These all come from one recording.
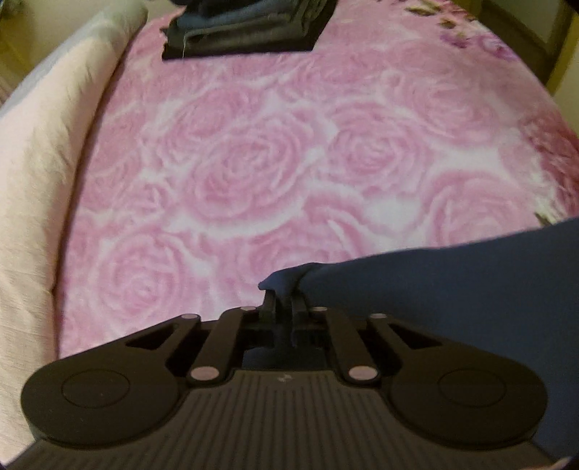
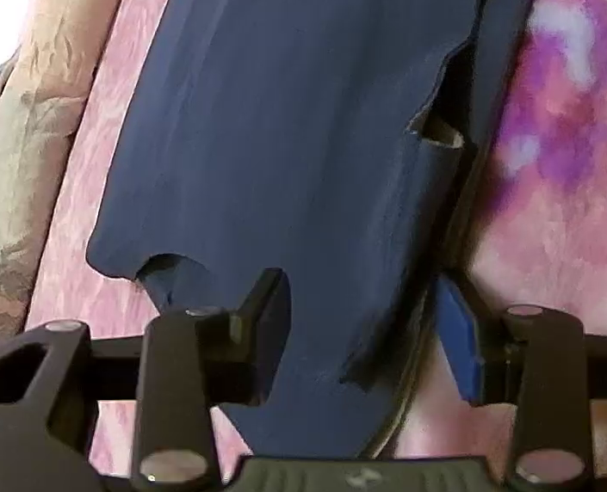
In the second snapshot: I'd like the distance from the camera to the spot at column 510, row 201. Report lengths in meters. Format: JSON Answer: {"value_m": 0.145}
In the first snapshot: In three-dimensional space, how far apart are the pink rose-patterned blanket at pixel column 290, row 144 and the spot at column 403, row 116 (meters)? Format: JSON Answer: {"value_m": 0.116}
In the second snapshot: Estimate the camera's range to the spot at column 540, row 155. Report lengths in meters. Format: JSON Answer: {"value_m": 0.139}
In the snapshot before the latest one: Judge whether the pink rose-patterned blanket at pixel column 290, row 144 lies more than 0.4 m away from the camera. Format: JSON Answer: {"value": false}
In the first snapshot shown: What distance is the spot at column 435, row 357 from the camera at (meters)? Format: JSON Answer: {"value_m": 0.063}
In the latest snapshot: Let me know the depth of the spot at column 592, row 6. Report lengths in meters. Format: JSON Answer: {"value_m": 0.131}
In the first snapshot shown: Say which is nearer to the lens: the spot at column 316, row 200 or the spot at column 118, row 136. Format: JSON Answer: {"value": "spot at column 316, row 200"}
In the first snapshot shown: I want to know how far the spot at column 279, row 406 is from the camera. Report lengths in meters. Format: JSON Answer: {"value_m": 0.052}
